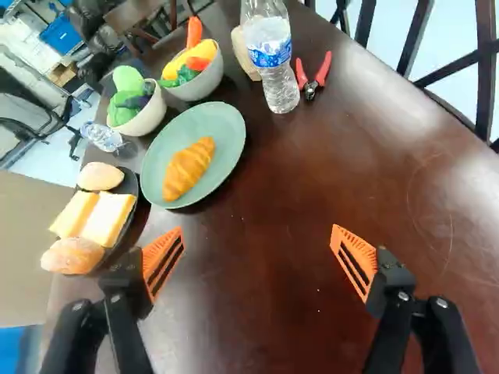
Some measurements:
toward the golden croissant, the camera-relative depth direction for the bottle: farther
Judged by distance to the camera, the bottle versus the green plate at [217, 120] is closer.
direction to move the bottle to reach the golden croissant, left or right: left
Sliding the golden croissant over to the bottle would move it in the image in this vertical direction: up.
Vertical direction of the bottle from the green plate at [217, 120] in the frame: up
